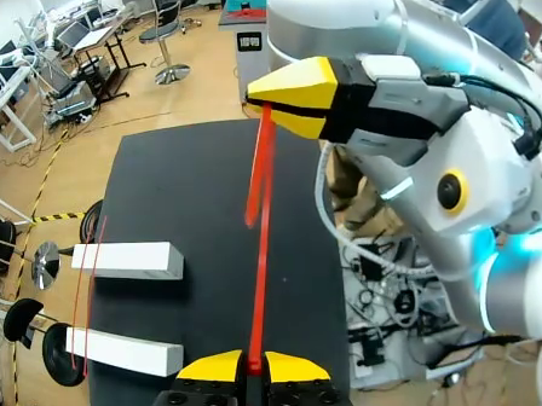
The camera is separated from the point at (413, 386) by 1032 mm.
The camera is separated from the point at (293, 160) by 765 mm.
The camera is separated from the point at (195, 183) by 719 mm.
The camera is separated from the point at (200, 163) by 752 mm.
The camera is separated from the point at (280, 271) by 606 mm.
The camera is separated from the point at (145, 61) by 2535 mm.
